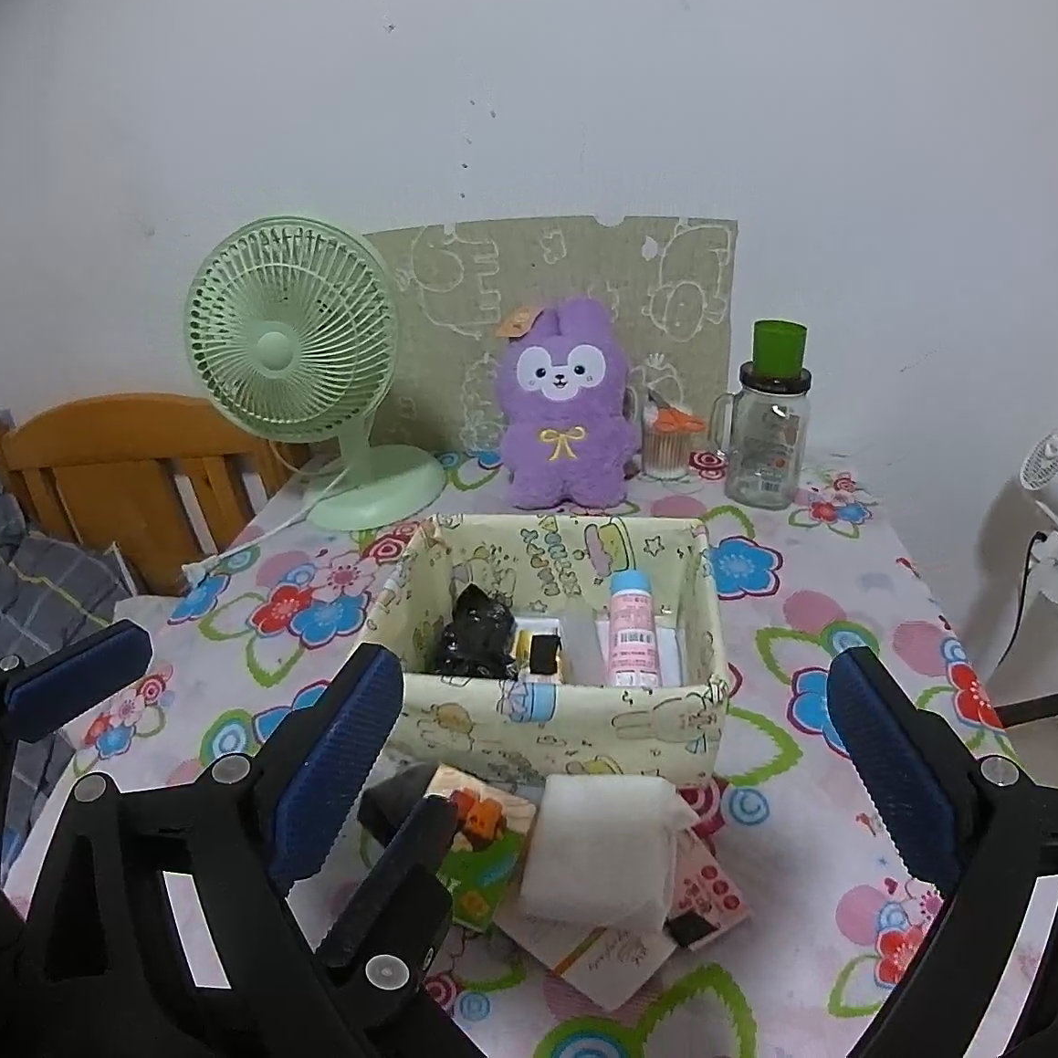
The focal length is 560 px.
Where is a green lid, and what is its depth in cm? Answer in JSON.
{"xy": [778, 355], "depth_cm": 50.5}
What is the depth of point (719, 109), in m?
0.494
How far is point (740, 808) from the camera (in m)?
0.288
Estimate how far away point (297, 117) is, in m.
0.480
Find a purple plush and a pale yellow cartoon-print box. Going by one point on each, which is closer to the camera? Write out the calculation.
Purple plush: at (570, 442), depth: about 55.2 cm
Pale yellow cartoon-print box: at (493, 730), depth: about 26.1 cm
Depths: 26.1 < 55.2
Closer: pale yellow cartoon-print box
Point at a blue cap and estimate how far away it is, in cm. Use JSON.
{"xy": [625, 581], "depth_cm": 37.7}
